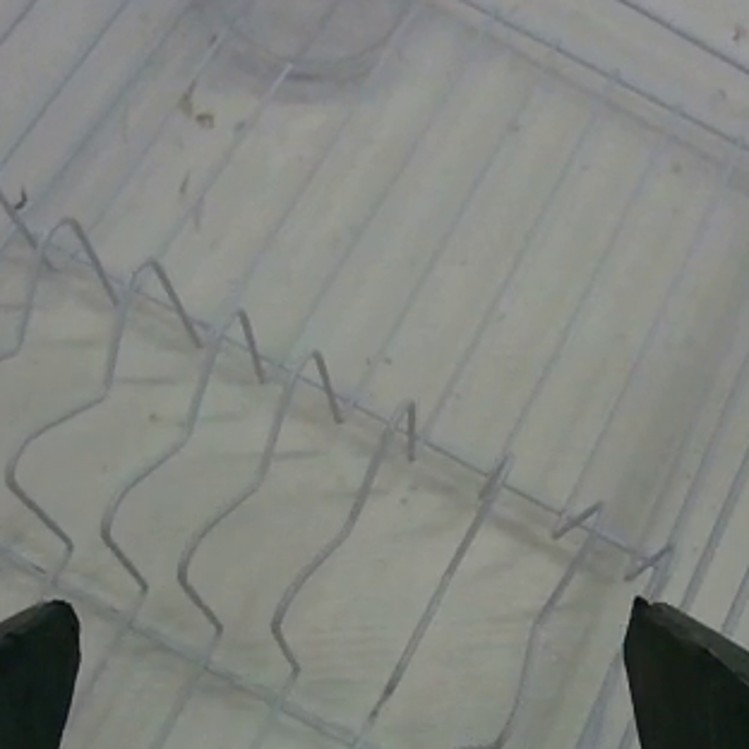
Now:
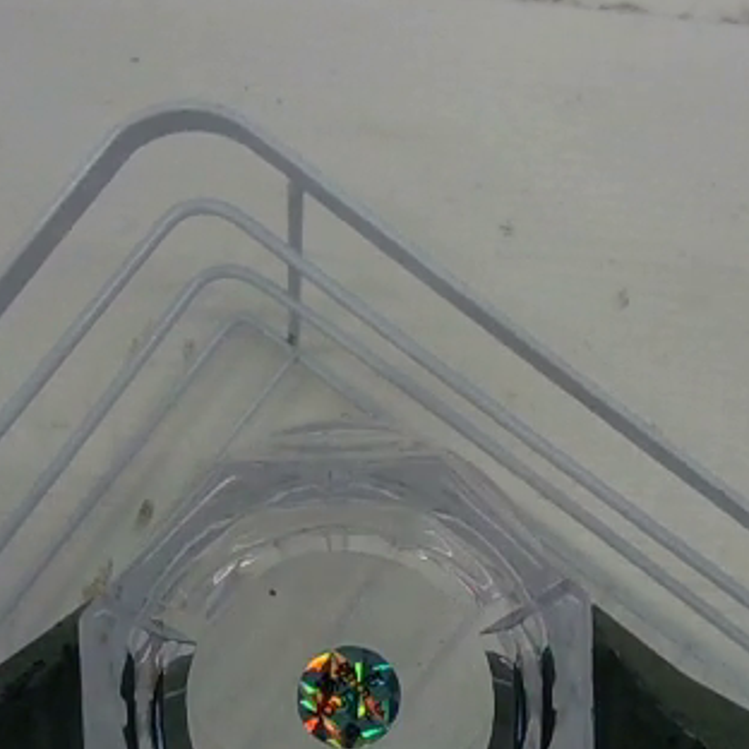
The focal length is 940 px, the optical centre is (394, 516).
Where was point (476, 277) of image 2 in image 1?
out of view
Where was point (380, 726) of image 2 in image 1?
out of view
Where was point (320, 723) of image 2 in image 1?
out of view
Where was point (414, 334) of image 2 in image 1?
out of view
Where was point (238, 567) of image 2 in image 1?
out of view
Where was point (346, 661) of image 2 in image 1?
out of view
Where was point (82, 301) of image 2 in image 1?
out of view
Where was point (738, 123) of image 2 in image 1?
out of view
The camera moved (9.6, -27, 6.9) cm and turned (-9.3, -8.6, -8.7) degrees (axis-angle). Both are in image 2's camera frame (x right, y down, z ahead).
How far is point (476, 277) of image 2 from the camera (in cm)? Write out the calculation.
Match in image 1: out of view, so can't triangulate
Depth by eye ≈ 30.3 cm
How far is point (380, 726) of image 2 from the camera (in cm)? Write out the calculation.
Match in image 1: out of view, so can't triangulate
Depth by eye ≈ 13.7 cm
